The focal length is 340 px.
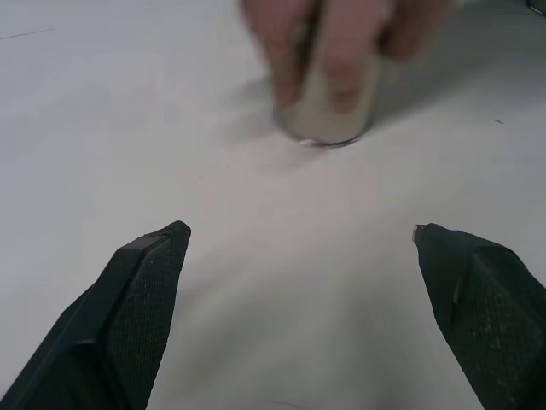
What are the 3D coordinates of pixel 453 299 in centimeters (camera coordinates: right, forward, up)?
(4.2, 7.9, -2.2)

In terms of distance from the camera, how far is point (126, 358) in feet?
0.206

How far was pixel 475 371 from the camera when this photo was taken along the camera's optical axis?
0.234ft

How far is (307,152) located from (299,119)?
0.021 meters

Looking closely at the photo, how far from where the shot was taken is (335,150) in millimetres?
204

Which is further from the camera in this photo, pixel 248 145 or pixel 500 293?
pixel 248 145

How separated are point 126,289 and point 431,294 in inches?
2.97

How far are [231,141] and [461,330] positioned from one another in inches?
6.36

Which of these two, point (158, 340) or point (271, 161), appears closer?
point (158, 340)

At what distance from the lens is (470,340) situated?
0.072 metres

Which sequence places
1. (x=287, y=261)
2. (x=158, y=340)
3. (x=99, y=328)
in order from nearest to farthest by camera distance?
(x=99, y=328) → (x=158, y=340) → (x=287, y=261)

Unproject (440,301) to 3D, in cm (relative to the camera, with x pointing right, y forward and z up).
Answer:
(4.2, 8.4, -2.4)

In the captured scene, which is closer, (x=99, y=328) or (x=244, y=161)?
(x=99, y=328)

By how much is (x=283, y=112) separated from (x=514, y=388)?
180mm

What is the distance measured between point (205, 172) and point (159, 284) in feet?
0.385

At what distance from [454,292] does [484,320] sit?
0.011 metres

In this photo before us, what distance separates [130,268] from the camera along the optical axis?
0.069m

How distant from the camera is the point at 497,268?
0.223ft

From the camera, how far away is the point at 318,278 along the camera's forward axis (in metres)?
0.145

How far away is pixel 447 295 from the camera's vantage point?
8.1 cm

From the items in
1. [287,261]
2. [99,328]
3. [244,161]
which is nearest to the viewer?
[99,328]

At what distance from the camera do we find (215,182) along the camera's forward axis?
0.185 meters

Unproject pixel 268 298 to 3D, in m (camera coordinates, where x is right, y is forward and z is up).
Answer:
(-0.002, 0.136, -0.037)
